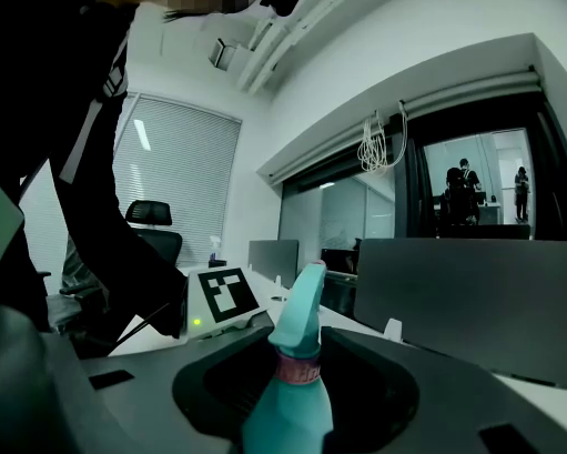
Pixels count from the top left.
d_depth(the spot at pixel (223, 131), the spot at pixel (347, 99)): 0.9 m
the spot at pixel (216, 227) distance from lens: 1.6 m
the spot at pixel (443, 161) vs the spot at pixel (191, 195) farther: the spot at pixel (191, 195)
